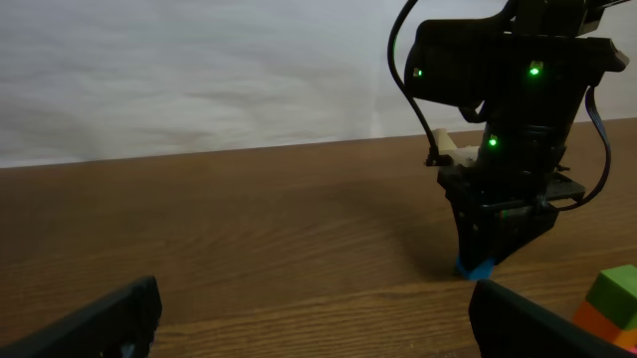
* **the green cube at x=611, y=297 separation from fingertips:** 249 mm
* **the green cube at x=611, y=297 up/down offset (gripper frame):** 99 mm down
